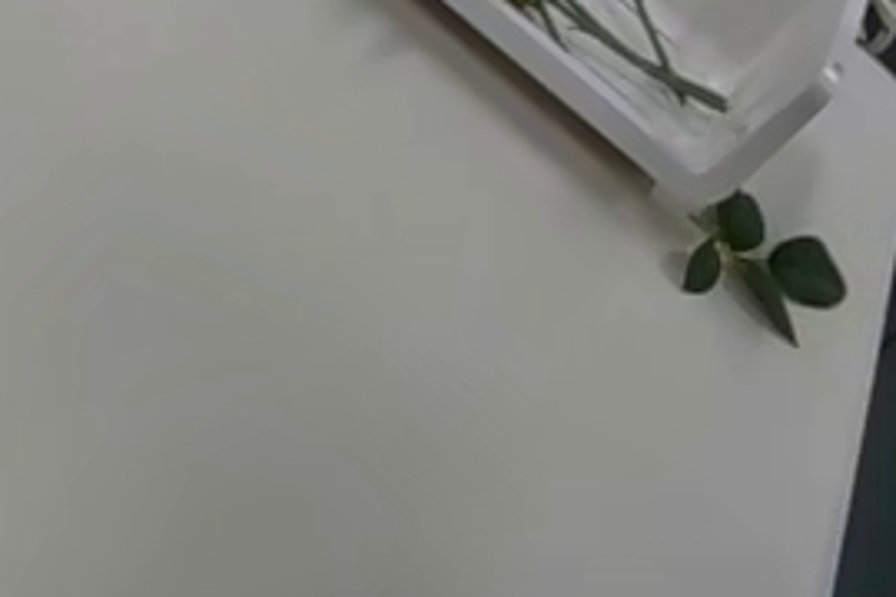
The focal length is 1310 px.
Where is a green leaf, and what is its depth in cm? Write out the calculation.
Location: (811, 276)
Edges: (790, 241), (822, 306)
Apparent size = sqrt((822 - 790)^2 + (306 - 241)^2) = 72 px
True size ≈ 4.4 cm
Depth = focal length * true size / apparent size = 1310 * 4.4 / 72 = 80.1 cm
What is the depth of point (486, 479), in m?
0.572
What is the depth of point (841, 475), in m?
0.699
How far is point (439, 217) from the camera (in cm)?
68.0
